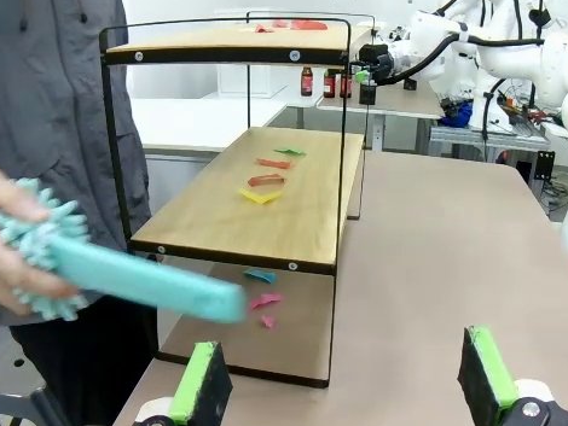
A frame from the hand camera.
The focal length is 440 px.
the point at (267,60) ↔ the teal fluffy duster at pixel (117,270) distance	18.0 cm
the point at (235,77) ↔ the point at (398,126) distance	215.8 cm
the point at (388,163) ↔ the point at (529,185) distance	138.0 cm
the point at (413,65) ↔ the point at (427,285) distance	72.8 cm
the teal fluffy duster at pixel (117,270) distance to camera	26.4 cm
